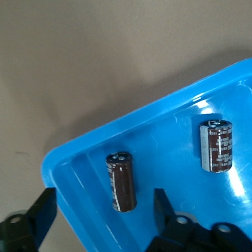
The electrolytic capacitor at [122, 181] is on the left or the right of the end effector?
right
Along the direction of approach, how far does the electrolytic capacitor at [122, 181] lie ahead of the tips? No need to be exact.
Approximately 0.06m.
